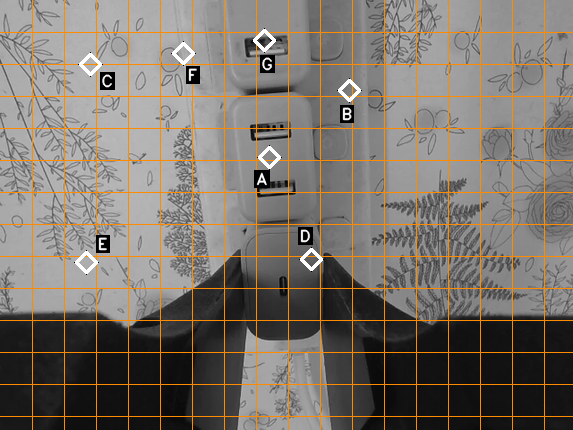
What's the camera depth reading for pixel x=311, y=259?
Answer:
about 12.0 cm
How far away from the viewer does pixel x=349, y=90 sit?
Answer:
about 15.0 cm
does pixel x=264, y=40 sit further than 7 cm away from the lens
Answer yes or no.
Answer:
yes
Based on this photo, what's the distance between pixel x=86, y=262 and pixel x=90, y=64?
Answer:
about 10.4 cm
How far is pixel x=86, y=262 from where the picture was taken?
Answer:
about 19.4 cm
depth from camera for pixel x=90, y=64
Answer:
about 17.0 cm
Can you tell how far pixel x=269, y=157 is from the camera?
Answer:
about 11.2 cm
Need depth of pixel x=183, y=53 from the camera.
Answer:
about 14.6 cm
